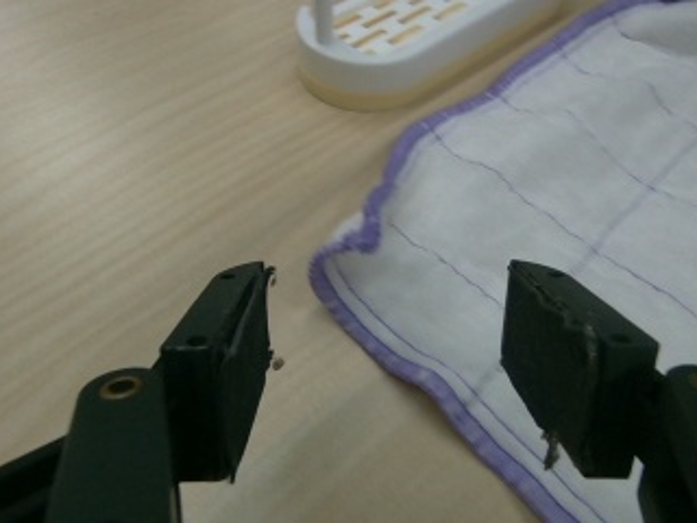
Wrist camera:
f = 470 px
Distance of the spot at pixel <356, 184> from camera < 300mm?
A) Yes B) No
A
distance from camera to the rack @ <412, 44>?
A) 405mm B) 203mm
B
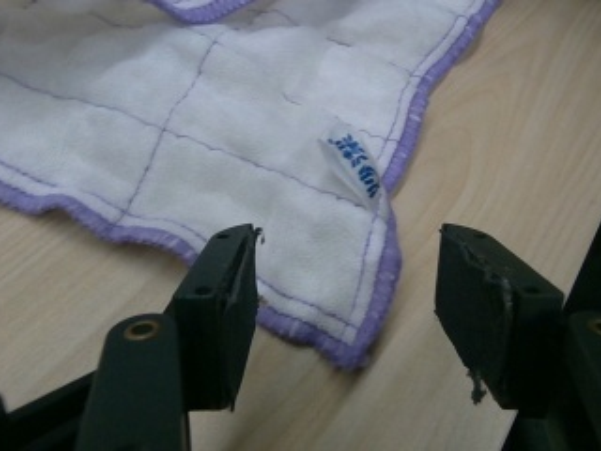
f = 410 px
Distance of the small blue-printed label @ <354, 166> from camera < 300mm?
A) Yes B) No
A
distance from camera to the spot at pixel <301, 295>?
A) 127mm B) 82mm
A
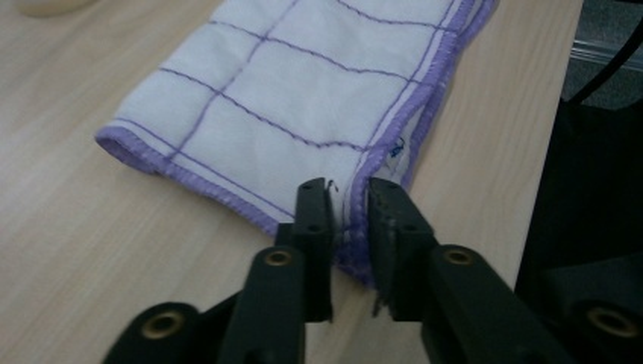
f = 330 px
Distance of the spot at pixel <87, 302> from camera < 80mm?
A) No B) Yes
A
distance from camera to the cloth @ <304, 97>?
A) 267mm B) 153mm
B
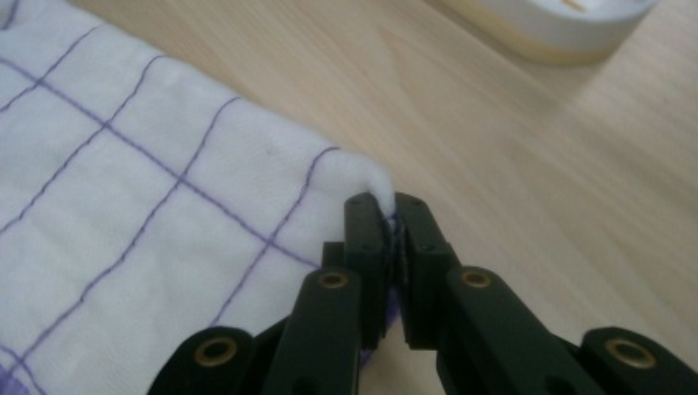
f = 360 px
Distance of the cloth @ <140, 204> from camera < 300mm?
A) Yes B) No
A
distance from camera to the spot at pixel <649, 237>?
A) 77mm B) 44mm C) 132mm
C
